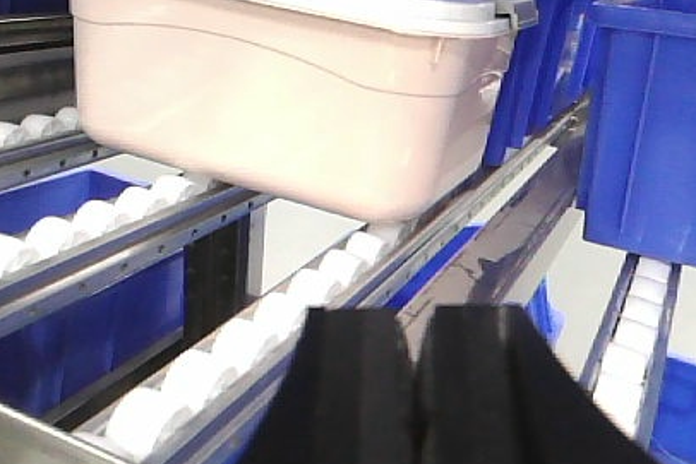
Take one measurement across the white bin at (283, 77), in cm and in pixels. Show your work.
Real size ≈ 28.8 cm
Edges: (77, 40), (490, 114)
Size in the image = √((490 − 77)² + (114 − 40)²) = 420 px
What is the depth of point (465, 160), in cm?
59.4
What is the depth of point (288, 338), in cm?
41.4
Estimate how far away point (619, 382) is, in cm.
43.5
